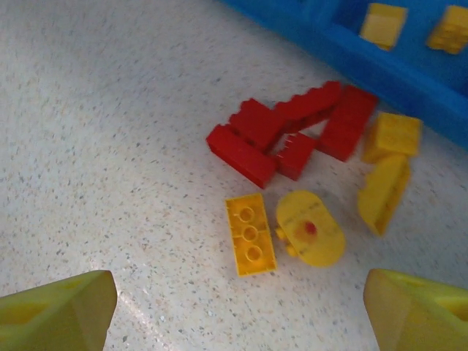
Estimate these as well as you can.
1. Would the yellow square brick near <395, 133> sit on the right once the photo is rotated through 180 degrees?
No.
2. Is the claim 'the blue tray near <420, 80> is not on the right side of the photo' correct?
No.
